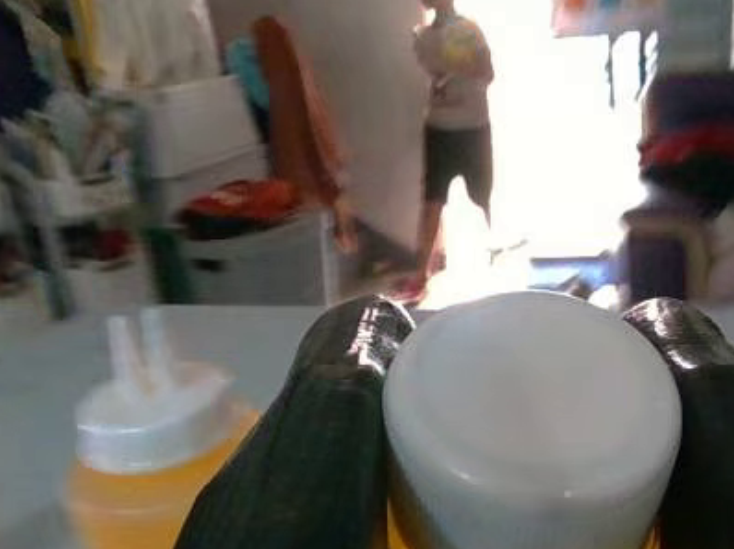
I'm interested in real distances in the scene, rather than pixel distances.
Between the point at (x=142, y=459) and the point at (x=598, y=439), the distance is 0.151 meters.
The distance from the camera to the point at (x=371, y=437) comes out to 0.065 meters.
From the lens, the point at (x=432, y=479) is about 0.064 meters away.
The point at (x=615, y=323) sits 0.076 meters from the camera.
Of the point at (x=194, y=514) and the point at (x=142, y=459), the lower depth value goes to the point at (x=194, y=514).
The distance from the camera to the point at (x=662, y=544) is 0.068 meters.
